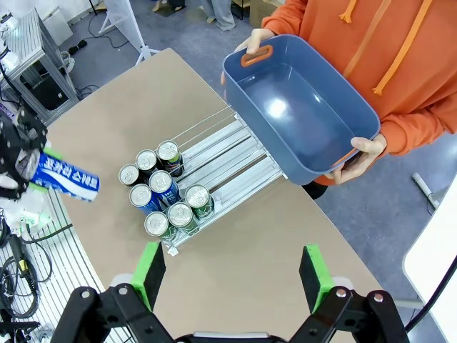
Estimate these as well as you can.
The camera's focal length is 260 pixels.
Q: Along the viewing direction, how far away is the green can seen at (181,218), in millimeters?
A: The green can seen at (181,218) sits about 515 millimeters away.
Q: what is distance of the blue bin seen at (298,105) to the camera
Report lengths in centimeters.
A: About 54.0 centimeters from the camera.
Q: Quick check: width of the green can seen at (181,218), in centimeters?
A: Around 4.7 centimeters, I'd say.
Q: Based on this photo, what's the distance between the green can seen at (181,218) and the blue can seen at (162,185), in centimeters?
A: Close to 8.5 centimeters.
